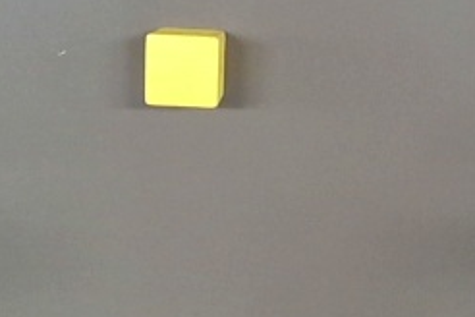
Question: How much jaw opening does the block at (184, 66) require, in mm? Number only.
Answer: 57

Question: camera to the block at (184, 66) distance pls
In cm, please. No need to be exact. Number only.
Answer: 51

